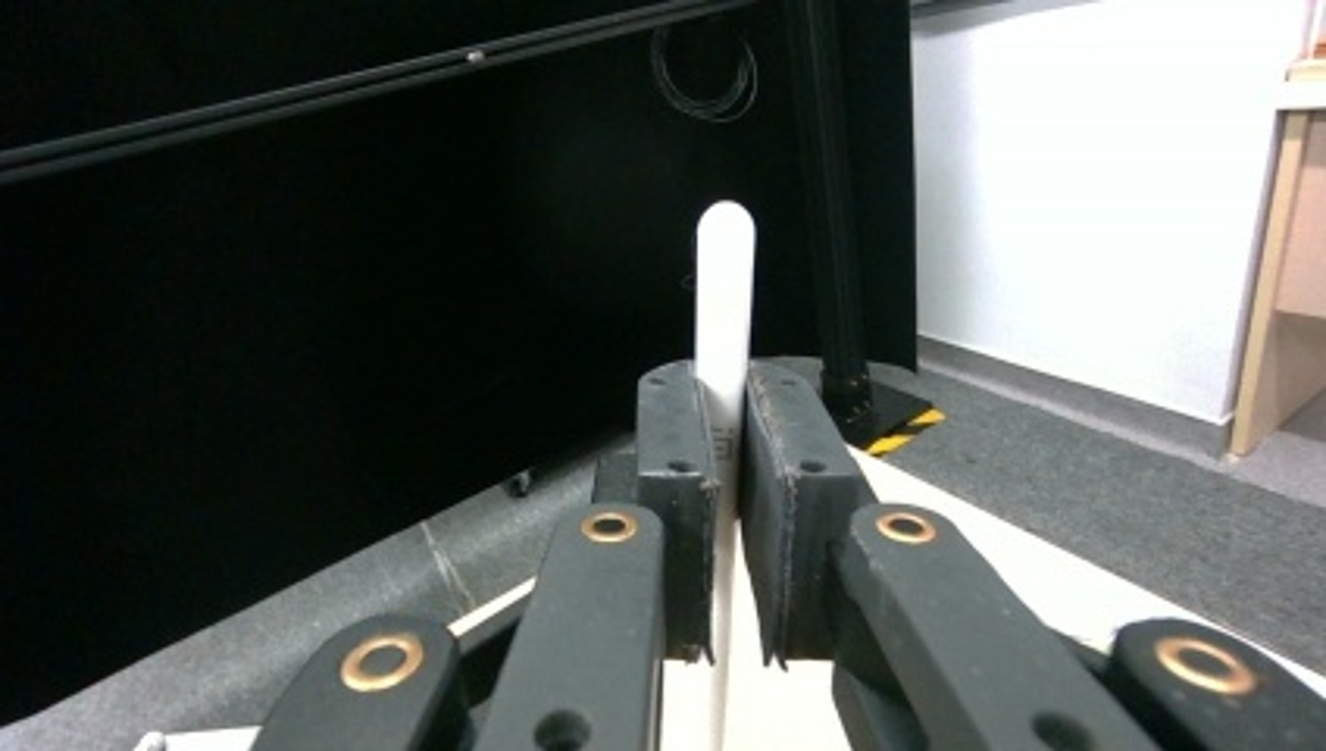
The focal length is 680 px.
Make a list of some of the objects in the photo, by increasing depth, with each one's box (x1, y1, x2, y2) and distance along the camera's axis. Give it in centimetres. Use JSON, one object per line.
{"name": "wooden desk", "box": [1229, 59, 1326, 454], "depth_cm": 130.1}
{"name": "black metal stand", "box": [785, 0, 932, 447], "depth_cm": 170.5}

